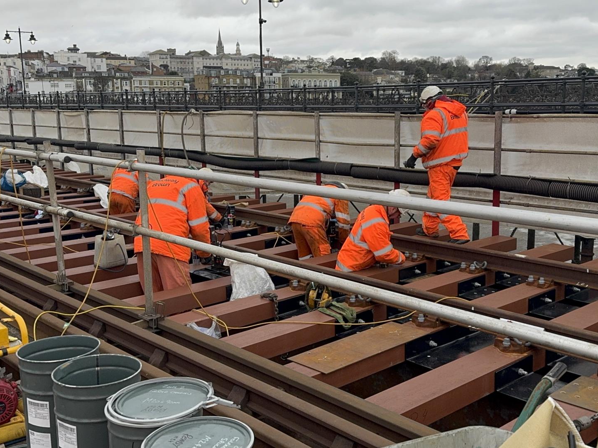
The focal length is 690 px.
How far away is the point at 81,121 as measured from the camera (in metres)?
22.4

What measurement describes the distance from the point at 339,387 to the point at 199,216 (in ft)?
8.32

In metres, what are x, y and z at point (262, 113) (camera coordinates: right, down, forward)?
(-0.78, -2.35, 14.72)

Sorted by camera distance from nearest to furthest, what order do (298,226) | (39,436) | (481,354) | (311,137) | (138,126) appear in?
(39,436)
(481,354)
(298,226)
(311,137)
(138,126)

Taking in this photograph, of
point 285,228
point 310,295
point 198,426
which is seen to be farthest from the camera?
point 285,228

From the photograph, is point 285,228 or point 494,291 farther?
point 285,228

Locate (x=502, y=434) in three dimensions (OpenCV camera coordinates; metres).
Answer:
(0.70, 0.73, 2.37)

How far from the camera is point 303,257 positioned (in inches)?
317

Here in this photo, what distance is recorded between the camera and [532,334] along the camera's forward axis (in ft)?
8.33

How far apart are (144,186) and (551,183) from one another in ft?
21.6

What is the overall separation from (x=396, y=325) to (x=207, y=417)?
2810 millimetres

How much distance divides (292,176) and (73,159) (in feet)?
32.4

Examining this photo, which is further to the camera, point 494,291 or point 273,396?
point 494,291

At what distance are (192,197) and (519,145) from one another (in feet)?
20.1

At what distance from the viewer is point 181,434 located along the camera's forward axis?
270 centimetres

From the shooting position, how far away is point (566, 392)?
4105 millimetres

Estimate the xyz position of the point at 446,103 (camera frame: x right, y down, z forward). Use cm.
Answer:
(193, -158, 900)

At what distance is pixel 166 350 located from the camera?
4.75m

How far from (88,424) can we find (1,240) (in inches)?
235

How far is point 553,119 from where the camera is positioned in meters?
10.3

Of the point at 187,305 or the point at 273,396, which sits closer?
the point at 273,396

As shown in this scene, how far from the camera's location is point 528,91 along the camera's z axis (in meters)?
16.5

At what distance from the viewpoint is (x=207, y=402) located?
301 centimetres
